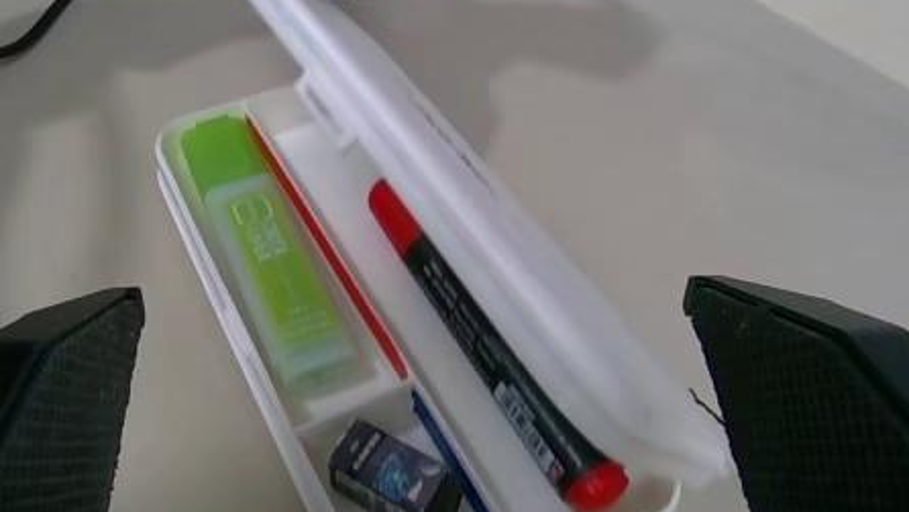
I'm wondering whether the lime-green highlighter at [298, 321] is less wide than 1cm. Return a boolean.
False
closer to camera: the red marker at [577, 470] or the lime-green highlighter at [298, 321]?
The red marker.
